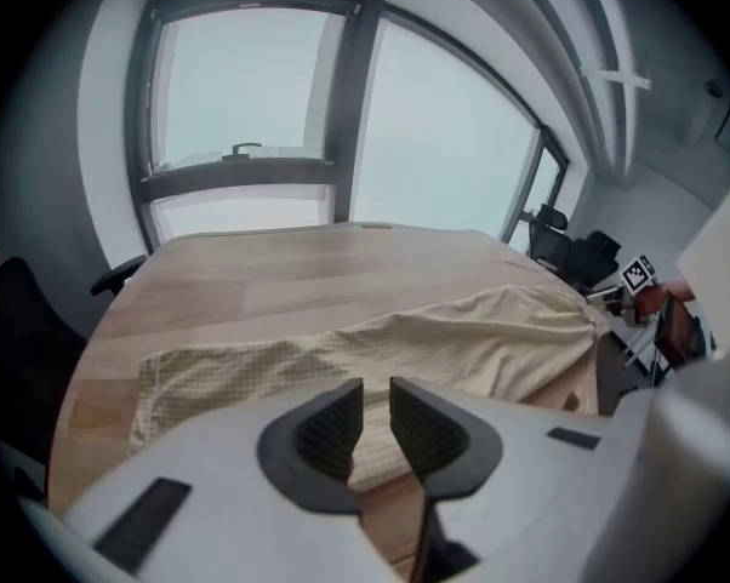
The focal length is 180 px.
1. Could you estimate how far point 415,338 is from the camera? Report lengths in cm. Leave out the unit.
22.8
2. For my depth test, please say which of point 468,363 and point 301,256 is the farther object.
point 301,256
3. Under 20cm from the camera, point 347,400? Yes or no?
Yes.
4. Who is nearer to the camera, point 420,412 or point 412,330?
point 420,412
